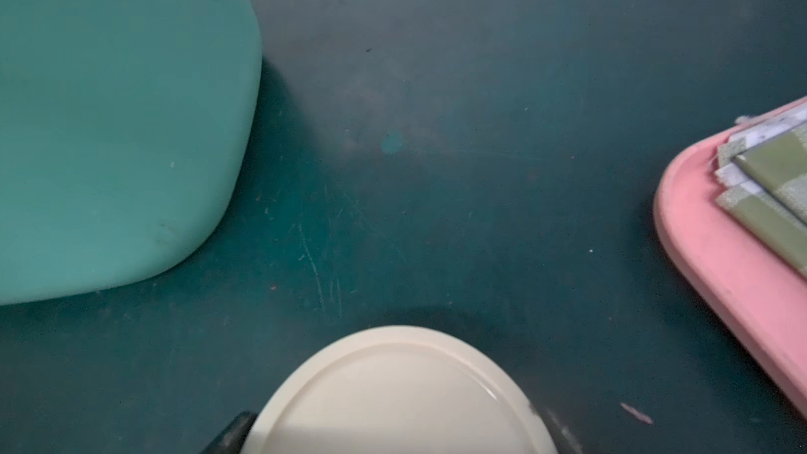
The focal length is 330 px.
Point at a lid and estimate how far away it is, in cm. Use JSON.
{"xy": [400, 446], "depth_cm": 7.9}
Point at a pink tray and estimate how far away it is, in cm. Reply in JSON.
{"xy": [756, 277], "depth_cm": 10.6}
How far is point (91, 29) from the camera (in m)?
0.093
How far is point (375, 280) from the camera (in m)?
0.133
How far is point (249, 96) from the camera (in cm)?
17.1
